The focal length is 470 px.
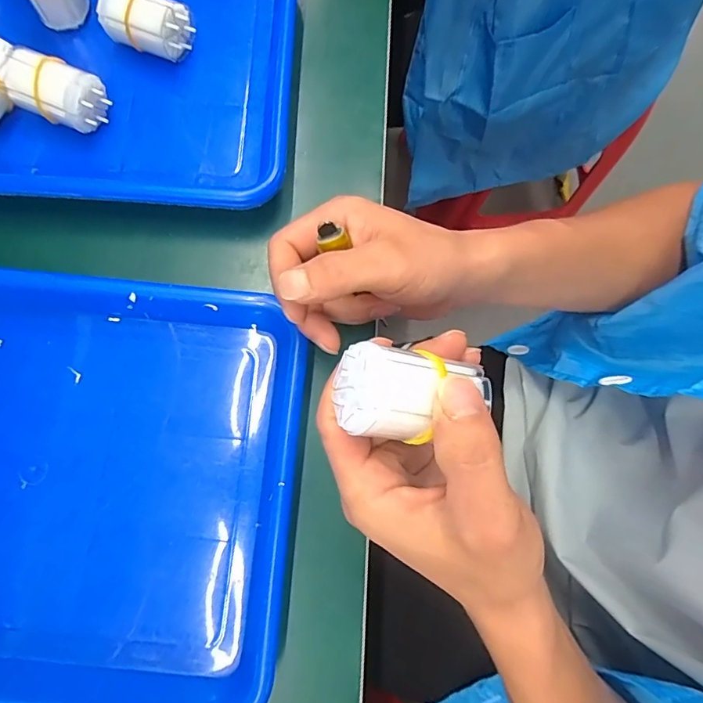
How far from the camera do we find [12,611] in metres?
0.273

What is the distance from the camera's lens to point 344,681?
0.287 metres

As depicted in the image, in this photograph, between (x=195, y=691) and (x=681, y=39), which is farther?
(x=681, y=39)

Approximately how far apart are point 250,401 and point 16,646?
0.639 ft

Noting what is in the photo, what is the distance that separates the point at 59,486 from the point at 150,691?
0.131 meters

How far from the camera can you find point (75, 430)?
11.69 inches

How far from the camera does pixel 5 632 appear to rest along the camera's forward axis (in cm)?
26.8

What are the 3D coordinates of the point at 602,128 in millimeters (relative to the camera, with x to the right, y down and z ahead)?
(385, -345, 735)

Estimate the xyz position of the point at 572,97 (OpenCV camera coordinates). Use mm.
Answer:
(298, -346, 642)

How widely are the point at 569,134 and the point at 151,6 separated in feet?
2.066

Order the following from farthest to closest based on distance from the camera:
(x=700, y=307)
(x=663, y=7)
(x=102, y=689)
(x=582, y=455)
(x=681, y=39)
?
1. (x=681, y=39)
2. (x=663, y=7)
3. (x=582, y=455)
4. (x=700, y=307)
5. (x=102, y=689)

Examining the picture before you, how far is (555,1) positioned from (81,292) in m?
0.574

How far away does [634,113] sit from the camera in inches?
28.90

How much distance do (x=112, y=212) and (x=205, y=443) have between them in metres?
0.184

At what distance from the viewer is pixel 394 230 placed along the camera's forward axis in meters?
0.253

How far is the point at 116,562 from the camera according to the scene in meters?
0.284

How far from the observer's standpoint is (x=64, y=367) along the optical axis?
0.304 meters

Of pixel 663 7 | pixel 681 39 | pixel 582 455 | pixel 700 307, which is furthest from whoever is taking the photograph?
pixel 681 39

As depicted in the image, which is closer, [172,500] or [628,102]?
[172,500]

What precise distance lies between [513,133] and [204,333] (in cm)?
60.7

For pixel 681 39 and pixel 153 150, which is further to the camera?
pixel 681 39

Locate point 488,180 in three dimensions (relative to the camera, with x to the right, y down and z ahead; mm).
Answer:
(239, -302, 828)

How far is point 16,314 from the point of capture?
0.999ft
